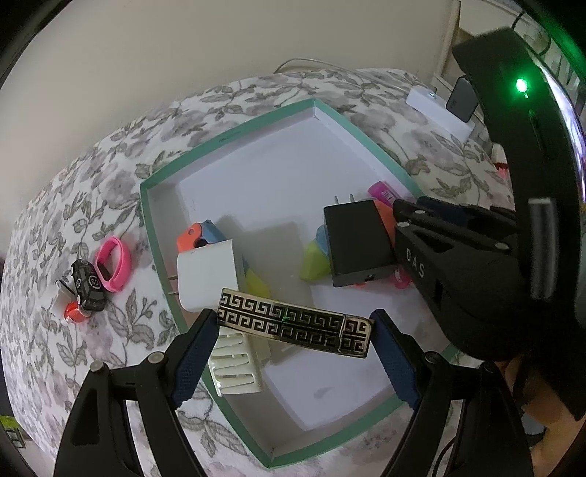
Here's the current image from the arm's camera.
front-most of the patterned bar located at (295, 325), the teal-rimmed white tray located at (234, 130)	patterned bar
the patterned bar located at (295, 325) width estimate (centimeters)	2
